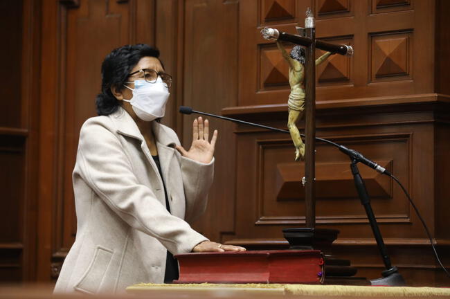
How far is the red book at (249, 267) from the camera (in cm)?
330.1
